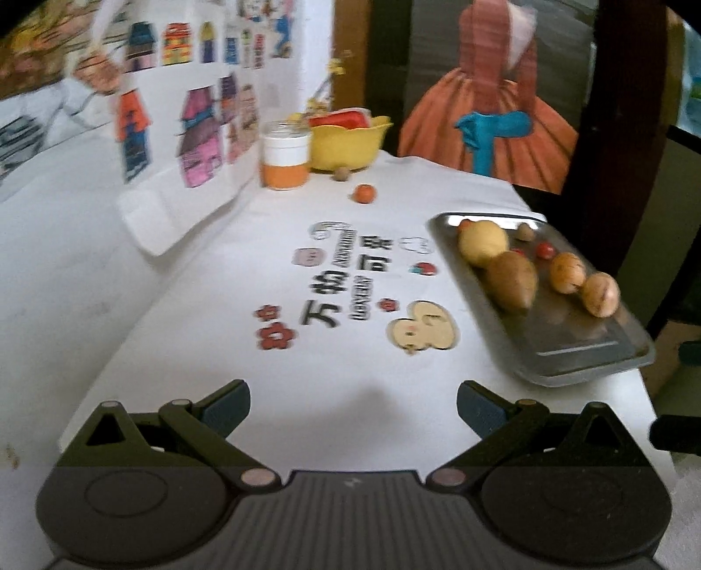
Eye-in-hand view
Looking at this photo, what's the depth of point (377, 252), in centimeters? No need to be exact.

approximately 37 cm

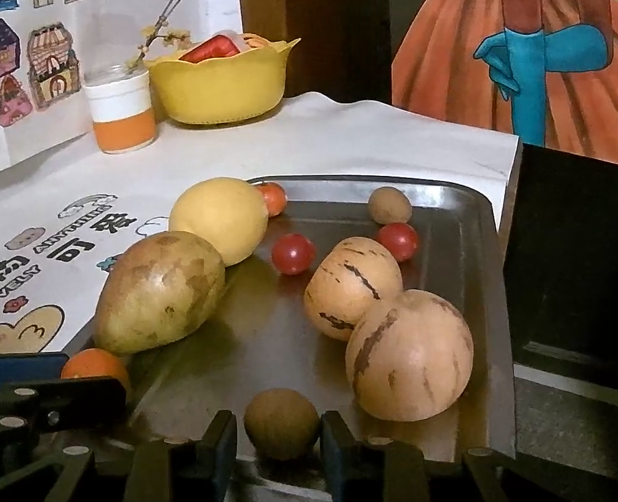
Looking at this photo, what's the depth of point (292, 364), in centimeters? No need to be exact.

approximately 20 cm

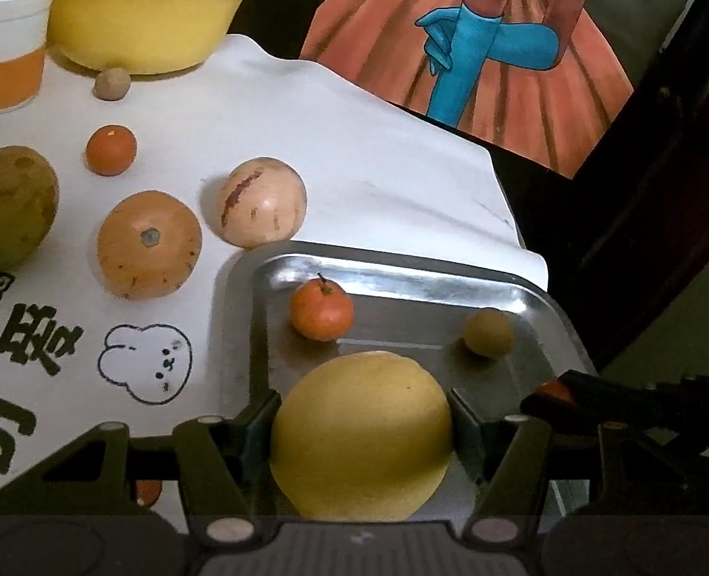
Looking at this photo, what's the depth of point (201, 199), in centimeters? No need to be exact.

approximately 25 cm

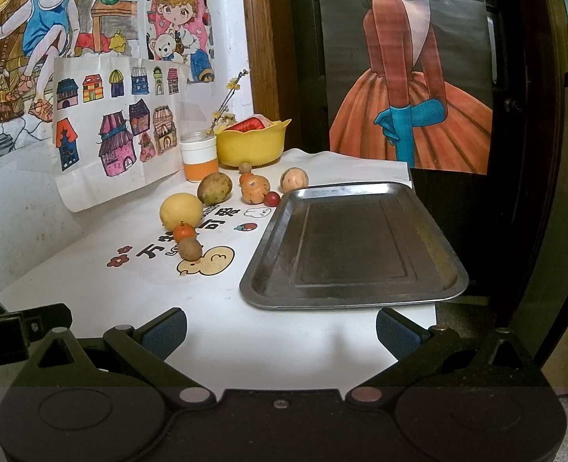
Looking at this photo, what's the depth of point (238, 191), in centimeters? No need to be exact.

approximately 55 cm

